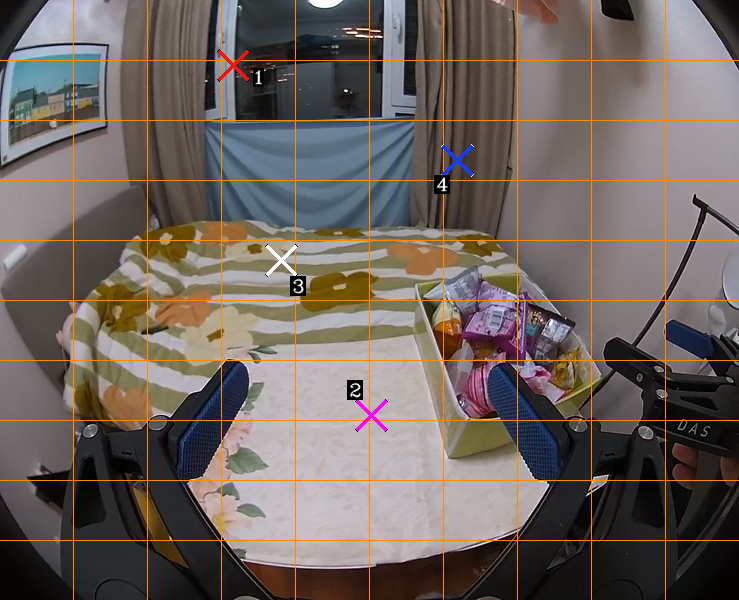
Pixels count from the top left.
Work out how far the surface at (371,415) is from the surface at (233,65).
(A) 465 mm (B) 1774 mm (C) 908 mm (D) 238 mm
B
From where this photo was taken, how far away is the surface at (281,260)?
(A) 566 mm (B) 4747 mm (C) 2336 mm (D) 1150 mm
D
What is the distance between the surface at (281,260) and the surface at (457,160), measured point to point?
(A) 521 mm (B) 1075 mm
B
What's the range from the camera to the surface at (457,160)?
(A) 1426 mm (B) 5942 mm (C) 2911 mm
A
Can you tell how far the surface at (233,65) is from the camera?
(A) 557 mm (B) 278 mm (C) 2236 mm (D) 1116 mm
D
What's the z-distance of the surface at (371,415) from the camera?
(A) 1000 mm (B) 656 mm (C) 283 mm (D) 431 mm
D
